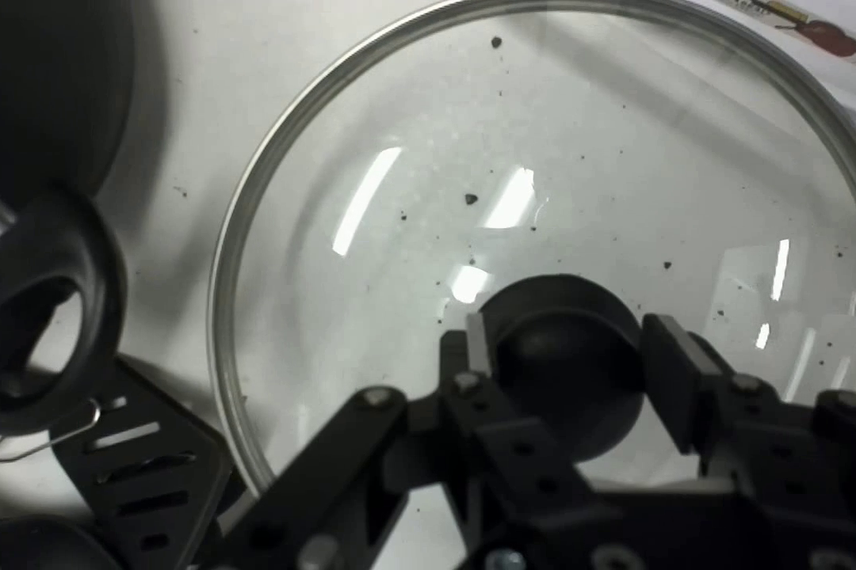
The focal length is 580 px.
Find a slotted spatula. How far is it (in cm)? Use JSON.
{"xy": [141, 485], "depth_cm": 28.1}
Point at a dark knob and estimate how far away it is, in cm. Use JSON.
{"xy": [573, 416], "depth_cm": 16.8}
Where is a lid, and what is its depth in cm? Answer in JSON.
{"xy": [585, 238], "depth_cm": 27.5}
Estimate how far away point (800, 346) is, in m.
0.276
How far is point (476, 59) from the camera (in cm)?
26.6
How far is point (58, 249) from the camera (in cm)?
18.0
